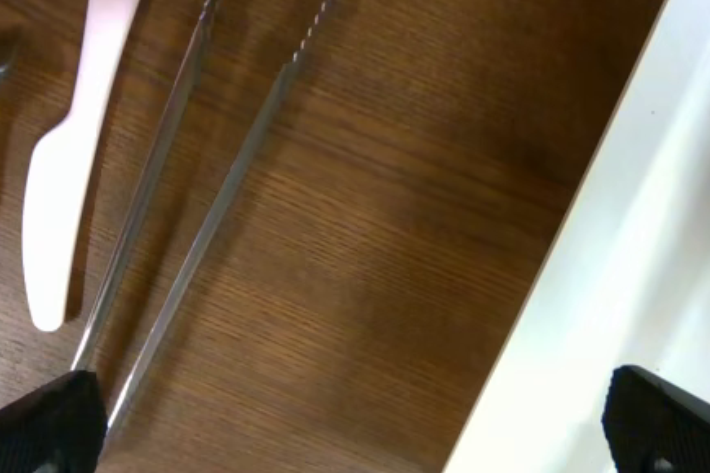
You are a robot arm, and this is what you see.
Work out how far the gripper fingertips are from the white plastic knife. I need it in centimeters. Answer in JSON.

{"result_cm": 15.7}

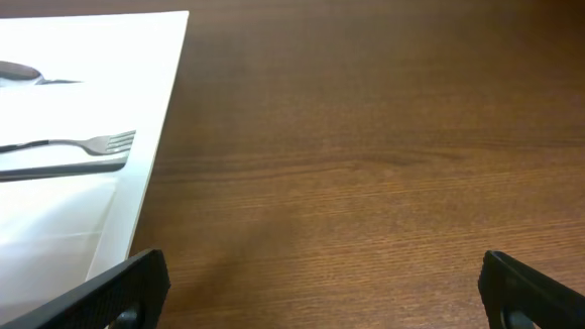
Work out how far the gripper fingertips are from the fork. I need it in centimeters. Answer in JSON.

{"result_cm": 27.1}

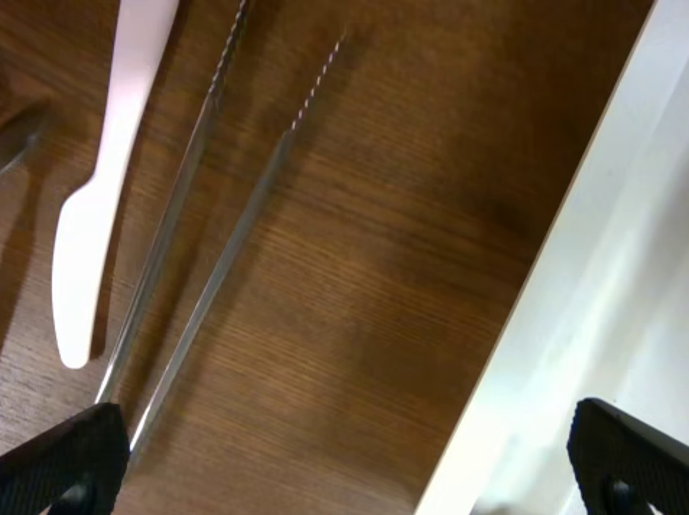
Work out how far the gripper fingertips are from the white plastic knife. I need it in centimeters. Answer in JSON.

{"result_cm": 17.2}

